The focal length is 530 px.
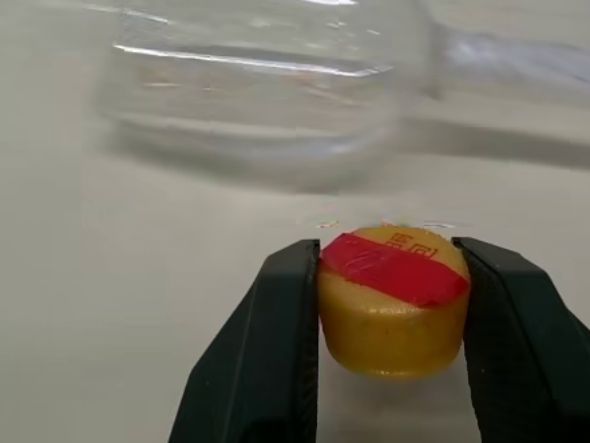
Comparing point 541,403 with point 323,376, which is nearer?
point 541,403

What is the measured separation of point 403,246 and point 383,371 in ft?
0.070

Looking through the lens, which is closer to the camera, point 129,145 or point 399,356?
point 399,356

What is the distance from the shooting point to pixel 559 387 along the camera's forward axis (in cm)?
6.1

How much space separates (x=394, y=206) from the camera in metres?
0.147

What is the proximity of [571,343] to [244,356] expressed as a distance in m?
0.042

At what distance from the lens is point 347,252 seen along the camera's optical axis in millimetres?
92

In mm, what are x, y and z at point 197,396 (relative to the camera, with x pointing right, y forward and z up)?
(-12, 65, -21)

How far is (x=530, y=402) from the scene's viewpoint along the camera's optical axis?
64mm

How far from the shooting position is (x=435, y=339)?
0.081 meters

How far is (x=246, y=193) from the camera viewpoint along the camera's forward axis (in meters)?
0.151

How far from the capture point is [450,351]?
3.31 inches

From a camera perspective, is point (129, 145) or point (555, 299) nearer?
point (555, 299)

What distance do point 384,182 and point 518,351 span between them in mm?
89

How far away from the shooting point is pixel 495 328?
0.075 m

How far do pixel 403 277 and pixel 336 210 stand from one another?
0.209 feet

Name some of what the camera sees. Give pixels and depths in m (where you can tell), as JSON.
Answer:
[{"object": "wine glass", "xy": [272, 58]}, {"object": "yellow-and-red cap", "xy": [392, 315], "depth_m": 0.078}]

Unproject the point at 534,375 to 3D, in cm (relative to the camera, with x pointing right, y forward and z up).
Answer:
(2.9, 6.3, -1.9)
